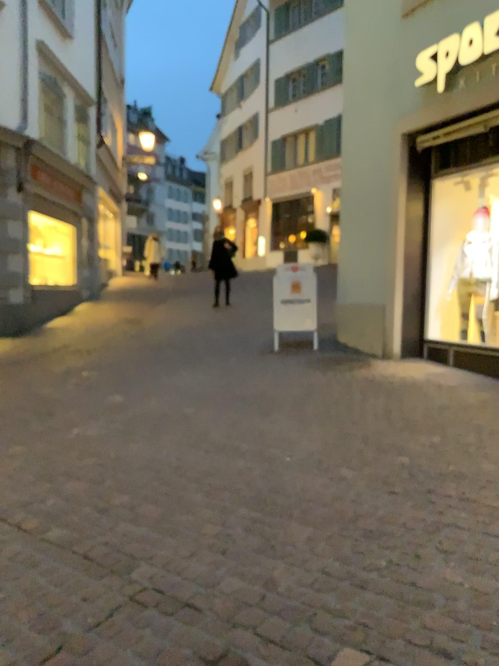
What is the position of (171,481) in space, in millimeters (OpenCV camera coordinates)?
(-436, 881, 3180)

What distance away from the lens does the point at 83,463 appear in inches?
140

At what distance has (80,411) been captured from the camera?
4.63m

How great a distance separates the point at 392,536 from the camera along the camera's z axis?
8.02 ft

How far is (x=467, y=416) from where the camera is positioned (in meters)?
4.02

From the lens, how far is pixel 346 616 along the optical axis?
192cm

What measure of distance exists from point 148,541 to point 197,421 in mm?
1726

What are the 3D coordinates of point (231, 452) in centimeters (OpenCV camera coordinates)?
(-11, 81, 357)

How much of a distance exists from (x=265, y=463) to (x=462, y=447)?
1.21m

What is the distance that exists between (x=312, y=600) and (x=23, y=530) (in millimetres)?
1494

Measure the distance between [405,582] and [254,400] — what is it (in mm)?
2633

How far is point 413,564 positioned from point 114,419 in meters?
2.79

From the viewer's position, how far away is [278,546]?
2408mm

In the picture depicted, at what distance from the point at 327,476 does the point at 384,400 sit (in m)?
1.60

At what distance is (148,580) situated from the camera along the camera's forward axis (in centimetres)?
222

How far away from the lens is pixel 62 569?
2346 millimetres

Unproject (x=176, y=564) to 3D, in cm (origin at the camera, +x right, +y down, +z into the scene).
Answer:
(-30, 98, 232)

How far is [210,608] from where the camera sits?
2023mm
